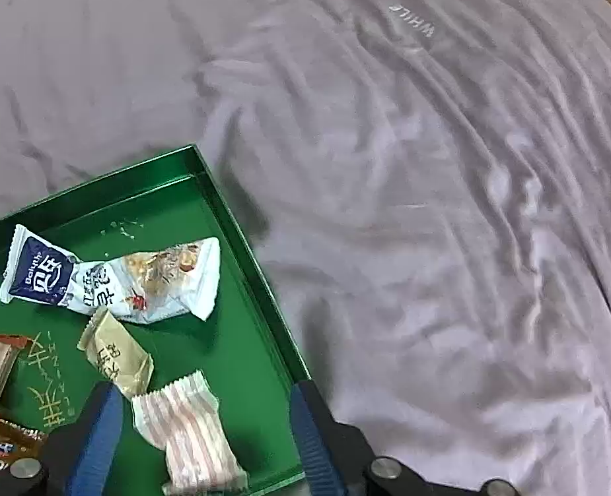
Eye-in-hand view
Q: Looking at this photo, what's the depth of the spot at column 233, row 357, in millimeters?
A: 231
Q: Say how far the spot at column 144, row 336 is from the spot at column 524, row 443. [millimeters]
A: 257
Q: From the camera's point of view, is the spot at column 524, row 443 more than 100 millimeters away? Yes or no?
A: Yes.
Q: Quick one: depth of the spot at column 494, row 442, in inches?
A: 8.5
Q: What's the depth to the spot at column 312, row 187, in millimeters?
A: 283
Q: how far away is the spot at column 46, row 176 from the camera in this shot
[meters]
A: 0.260
